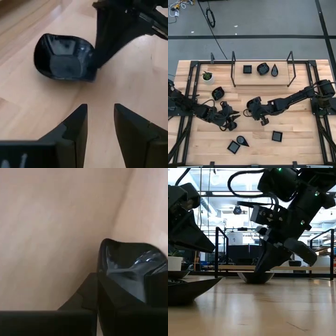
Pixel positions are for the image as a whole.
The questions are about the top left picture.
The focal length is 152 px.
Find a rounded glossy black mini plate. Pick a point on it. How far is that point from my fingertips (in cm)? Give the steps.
Where the fingertips would meet: at (102, 112), depth: about 11.0 cm
Rounded glossy black mini plate: at (62, 57), depth: about 19.4 cm
Forward = object depth - fingertip depth = 19.4 - 11.0 = 8.4 cm
Right of the fingertips: about -4.3 cm
Down from the fingertips: about -5.6 cm
Total distance = sqrt(forward^2 + right^2 + down^2) = sqrt(8.4^2 + (-4.3)^2 + (-5.6)^2) = 11.0 cm
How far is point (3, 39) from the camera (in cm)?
24.7
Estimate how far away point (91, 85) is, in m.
0.21
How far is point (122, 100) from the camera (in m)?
0.20
